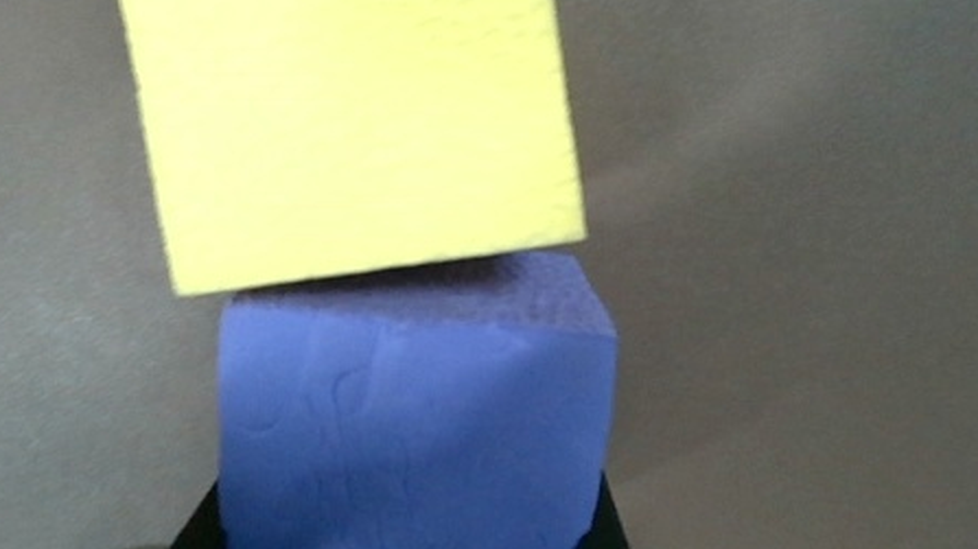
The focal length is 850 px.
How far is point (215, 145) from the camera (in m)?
0.12
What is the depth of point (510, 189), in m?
0.12
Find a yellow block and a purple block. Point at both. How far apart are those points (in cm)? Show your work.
Yellow block: pixel (340, 16), depth ≈ 11.5 cm
Purple block: pixel (418, 412), depth ≈ 12.2 cm
Offset across the image ≈ 5.6 cm
Depth offset = 12.2 − 11.5 = 0.7 cm
Distance = √(offset across the image² + depth offset²) = √(5.6² + 0.7²) = 5.6 cm
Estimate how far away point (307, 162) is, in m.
0.12
